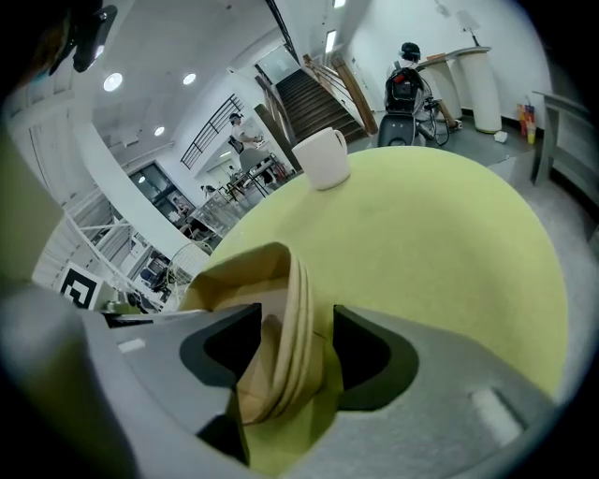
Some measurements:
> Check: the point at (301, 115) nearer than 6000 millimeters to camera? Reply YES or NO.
YES
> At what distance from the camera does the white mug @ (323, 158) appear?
approximately 214 millimeters
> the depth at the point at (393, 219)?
approximately 125 millimeters
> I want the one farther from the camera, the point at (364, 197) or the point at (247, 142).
the point at (247, 142)
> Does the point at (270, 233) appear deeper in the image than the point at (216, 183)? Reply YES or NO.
NO
